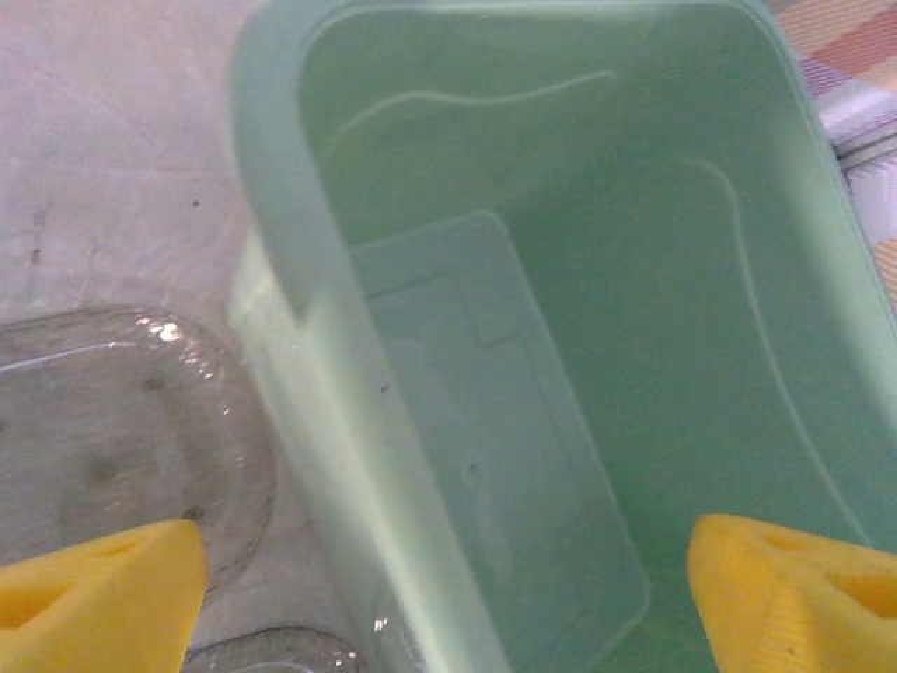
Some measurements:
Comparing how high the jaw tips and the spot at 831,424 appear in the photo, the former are lower.
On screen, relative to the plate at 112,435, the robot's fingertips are lower.
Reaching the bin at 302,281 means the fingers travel 29 mm left, 33 mm up and 39 mm forward.
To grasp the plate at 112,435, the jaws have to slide left.
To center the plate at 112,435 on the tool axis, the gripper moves 153 mm left and 79 mm down.
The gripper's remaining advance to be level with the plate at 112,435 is 140 mm.
